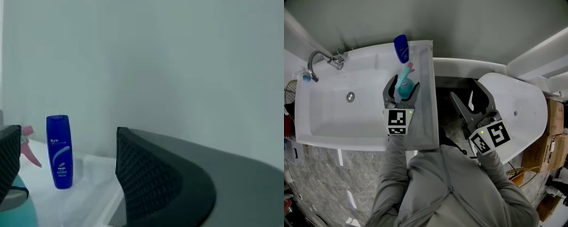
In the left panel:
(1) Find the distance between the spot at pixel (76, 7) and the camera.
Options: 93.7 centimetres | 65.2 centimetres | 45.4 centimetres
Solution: 45.4 centimetres
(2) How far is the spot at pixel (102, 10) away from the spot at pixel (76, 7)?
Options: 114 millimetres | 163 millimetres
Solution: 114 millimetres
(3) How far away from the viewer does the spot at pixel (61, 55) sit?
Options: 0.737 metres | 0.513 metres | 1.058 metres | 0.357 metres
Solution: 0.513 metres
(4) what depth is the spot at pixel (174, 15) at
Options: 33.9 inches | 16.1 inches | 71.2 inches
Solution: 16.1 inches
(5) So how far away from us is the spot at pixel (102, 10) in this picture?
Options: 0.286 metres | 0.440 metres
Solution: 0.440 metres
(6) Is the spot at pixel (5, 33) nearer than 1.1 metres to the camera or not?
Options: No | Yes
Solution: Yes
